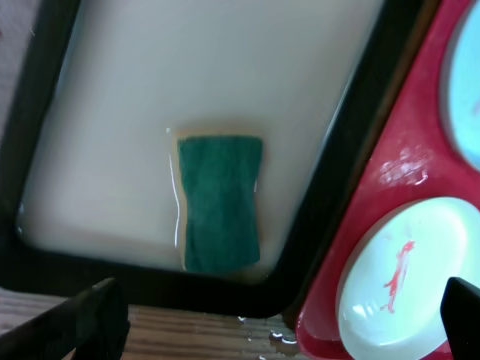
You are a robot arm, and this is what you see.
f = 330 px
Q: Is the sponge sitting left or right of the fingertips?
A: For the sponge, it's left.
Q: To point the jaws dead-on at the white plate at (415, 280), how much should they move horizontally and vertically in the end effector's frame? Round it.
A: The gripper should go 14 cm right and 17 cm down.
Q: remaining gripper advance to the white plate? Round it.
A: Close to 18 cm.
